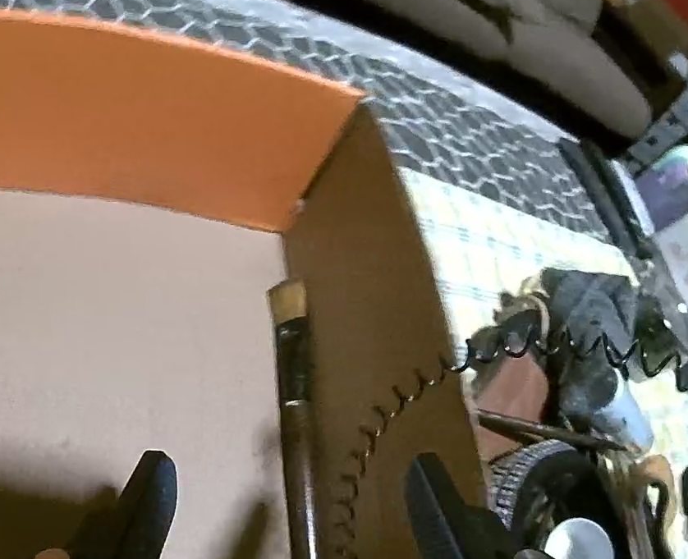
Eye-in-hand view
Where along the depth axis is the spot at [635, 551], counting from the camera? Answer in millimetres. Close to 209 millimetres.
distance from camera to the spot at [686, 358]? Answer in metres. It's 0.377 metres away.
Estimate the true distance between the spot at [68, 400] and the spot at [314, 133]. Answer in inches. Straight line: 5.9 inches.
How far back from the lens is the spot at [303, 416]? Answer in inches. About 8.0 inches.
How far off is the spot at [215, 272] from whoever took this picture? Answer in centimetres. Approximately 23.3 centimetres.
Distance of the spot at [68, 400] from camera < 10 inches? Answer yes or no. yes
